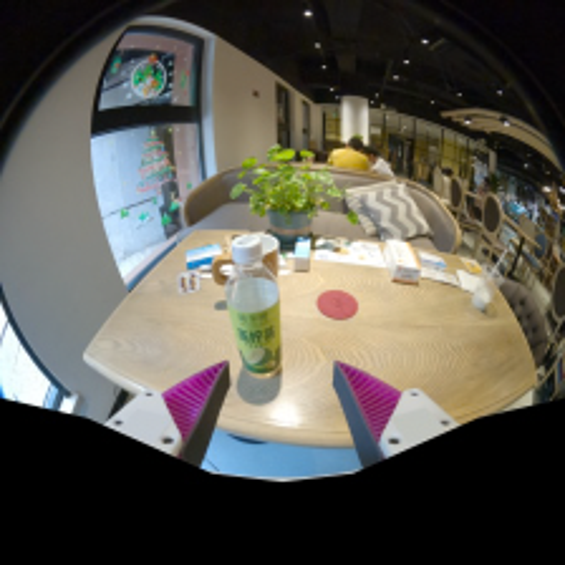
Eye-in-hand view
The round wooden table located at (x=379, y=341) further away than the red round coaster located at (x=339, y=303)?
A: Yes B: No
B
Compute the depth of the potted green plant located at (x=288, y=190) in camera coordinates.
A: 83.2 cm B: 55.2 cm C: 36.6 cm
B
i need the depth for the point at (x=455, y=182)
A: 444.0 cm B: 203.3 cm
B
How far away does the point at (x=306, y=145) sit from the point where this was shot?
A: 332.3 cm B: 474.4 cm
B
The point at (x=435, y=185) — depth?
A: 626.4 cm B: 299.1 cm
B
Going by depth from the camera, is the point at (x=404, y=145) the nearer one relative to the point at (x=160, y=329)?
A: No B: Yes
A
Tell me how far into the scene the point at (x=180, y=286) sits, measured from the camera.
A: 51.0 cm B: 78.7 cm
A
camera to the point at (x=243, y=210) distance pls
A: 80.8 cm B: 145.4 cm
B
